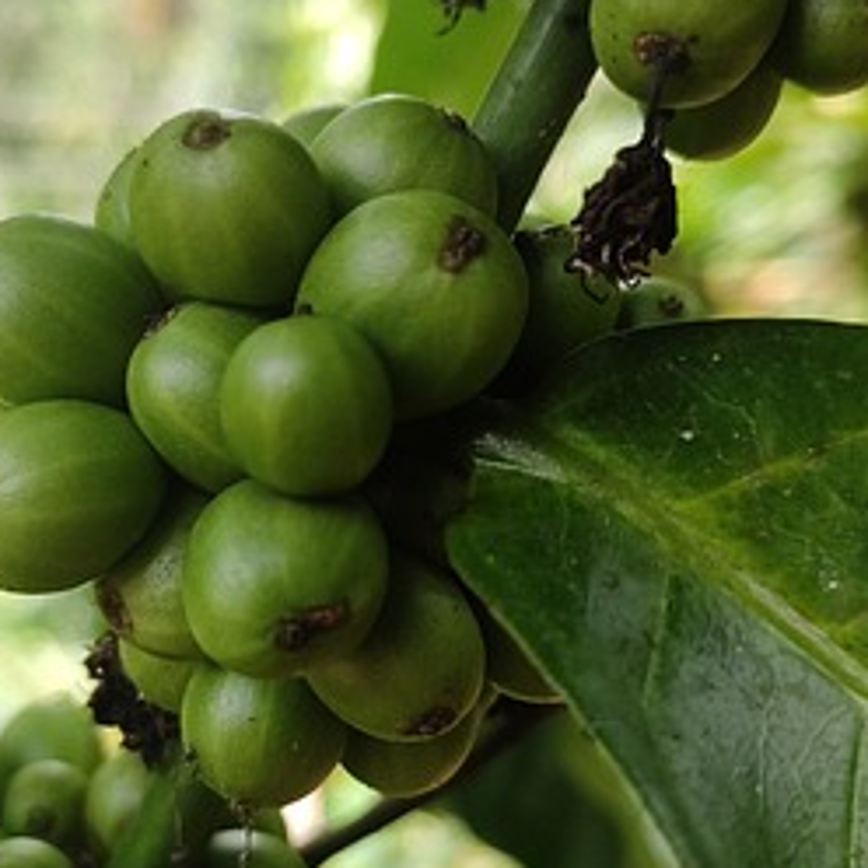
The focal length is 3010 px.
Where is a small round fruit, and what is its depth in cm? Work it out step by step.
Location: (421, 292)
Edges: (351, 211), (495, 372)
Apparent span = √((495 - 351)² + (372 - 211)²) = 216 px
Physical span ≈ 1.2 cm
Depth = focal length × physical span / apparent span = 3010 × 1.2 / 216 = 16.7 cm
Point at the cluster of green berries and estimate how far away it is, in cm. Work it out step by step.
Location: (264, 432)
Edges: (243, 117), (278, 803)
Apparent span = √((278 - 243)² + (803 - 117)²) = 687 px
Physical span ≈ 3.9 cm
Depth = focal length × physical span / apparent span = 3010 × 3.9 / 687 = 17.1 cm
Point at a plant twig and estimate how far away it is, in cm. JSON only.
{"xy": [537, 89], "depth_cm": 18.1}
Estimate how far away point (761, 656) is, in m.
0.168
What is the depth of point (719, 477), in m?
0.175
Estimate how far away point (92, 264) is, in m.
0.177
